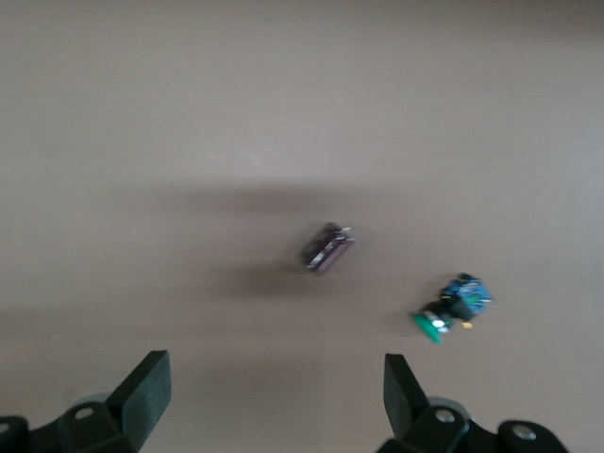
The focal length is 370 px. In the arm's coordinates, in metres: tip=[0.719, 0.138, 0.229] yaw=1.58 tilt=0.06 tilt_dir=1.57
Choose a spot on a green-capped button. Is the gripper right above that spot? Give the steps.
Green-capped button: at (451, 307)
Going straight down, the gripper lands at: (279, 259)
Gap right in the image ≈ 0.182 m
Gap up in the image ≈ -0.054 m
Image right, in the arm's axes = (cos(yaw), sin(yaw)) = (cos(1.58), sin(1.58)) = (-0.009, 1.000)
Image up, in the arm's axes = (-sin(yaw), cos(yaw)) = (-1.000, -0.009)
Move = gap right × image right + gap up × image up = 0.182 × (-0.009, 1.000) + (-0.054) × (-1.000, -0.009) = (0.052, 0.182) m
Goal = tip + move = (0.719, 0.138) + (0.052, 0.182) = (0.771, 0.320) m
Length of the move = √(0.052² + 0.182²) = 0.189 m
Lined up (within 0.02 m)? 0.189 ≥ 0.02, so no
